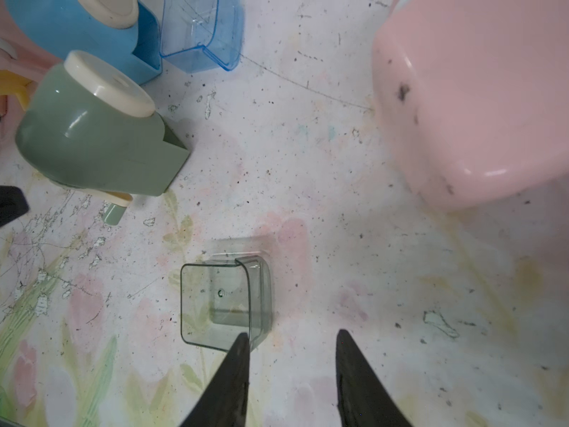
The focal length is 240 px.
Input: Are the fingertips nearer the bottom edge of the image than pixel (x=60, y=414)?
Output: no
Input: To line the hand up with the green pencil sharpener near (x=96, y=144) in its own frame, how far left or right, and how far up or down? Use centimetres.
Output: left by 11.9, then up by 5.6
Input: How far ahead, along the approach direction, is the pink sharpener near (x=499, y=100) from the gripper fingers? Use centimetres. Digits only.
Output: 0.8
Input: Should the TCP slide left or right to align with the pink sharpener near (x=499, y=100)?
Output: right
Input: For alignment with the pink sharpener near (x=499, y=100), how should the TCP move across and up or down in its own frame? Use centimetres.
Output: right by 5.6, then up by 8.3
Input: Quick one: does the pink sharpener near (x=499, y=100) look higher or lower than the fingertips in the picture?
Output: higher
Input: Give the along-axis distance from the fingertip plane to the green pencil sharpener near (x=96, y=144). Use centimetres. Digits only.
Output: 8.2
